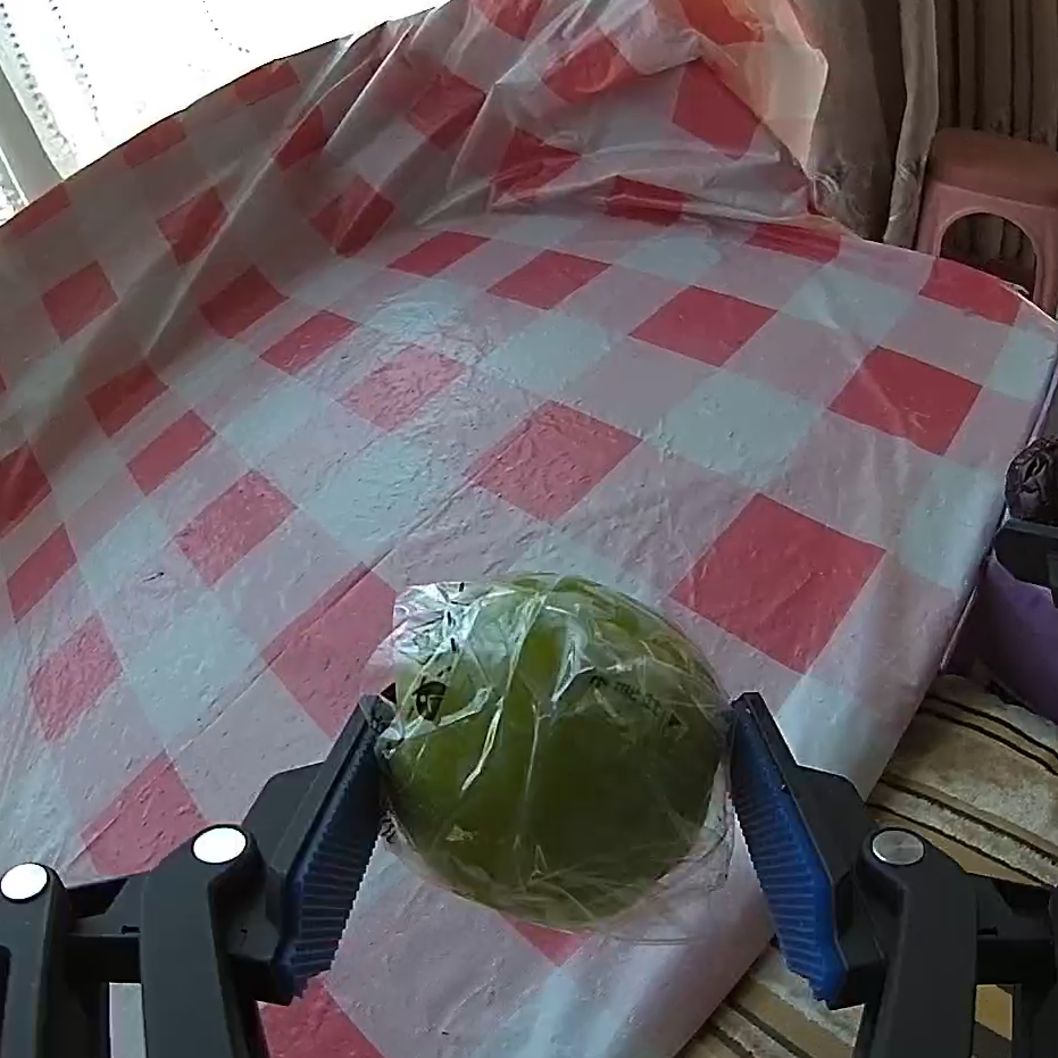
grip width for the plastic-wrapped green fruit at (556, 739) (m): 0.052
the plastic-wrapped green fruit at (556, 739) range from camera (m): 0.092
